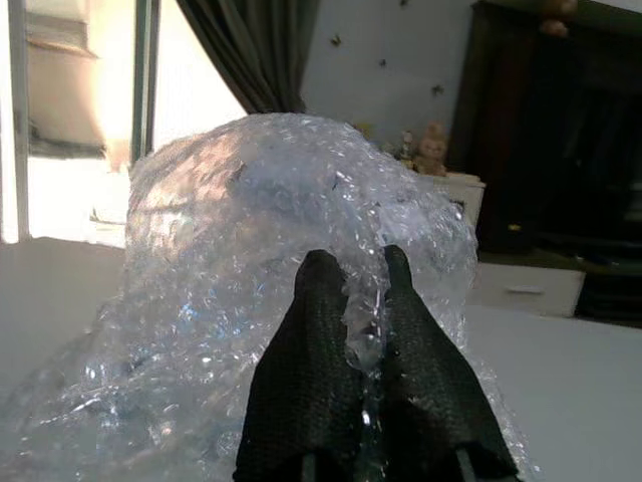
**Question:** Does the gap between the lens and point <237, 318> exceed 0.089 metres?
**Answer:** Yes

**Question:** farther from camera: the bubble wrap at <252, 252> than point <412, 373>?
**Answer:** Yes

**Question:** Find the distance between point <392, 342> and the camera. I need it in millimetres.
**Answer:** That's 66 millimetres.

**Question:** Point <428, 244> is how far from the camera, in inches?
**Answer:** Approximately 4.9 inches.

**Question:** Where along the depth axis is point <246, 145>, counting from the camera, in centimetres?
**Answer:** Around 14.3 centimetres.

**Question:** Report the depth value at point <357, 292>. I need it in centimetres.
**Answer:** 7.9 centimetres from the camera.

